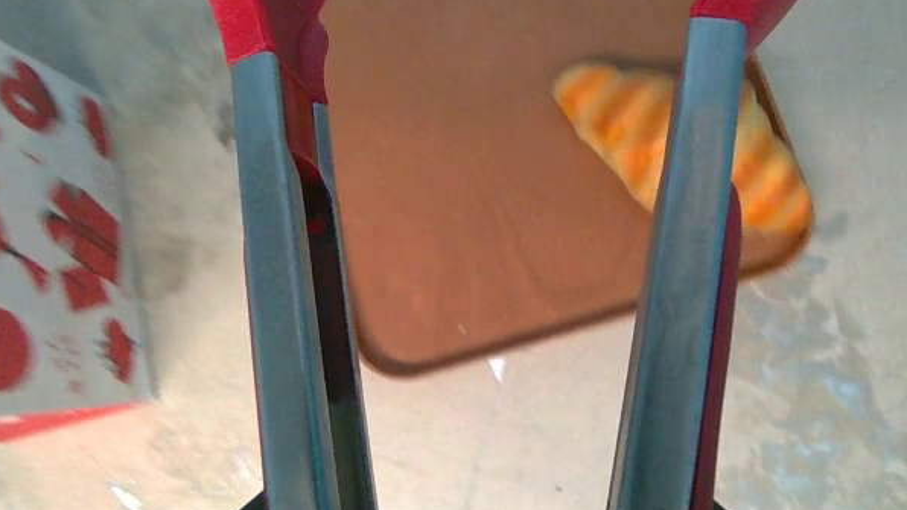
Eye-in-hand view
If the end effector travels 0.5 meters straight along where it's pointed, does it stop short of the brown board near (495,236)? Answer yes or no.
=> no
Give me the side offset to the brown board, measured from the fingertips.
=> right: 0.010 meters
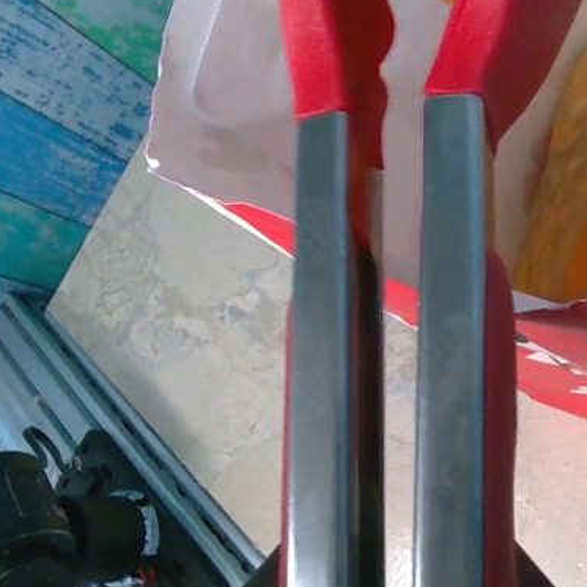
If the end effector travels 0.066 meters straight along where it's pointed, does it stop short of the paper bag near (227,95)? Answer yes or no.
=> yes
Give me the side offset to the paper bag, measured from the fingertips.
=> left: 0.040 meters
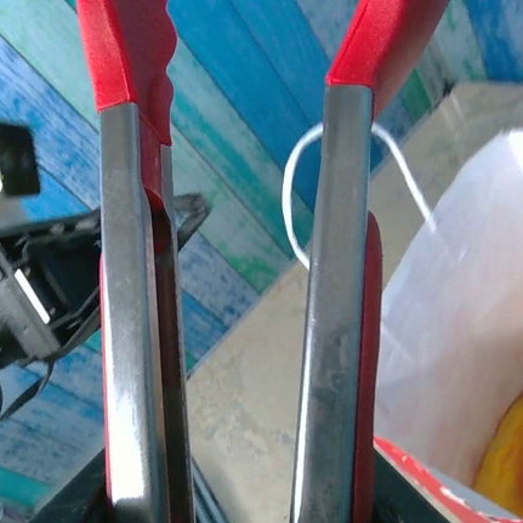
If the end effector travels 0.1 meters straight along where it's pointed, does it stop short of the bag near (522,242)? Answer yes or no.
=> yes
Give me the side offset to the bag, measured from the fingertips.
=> right: 0.202 meters
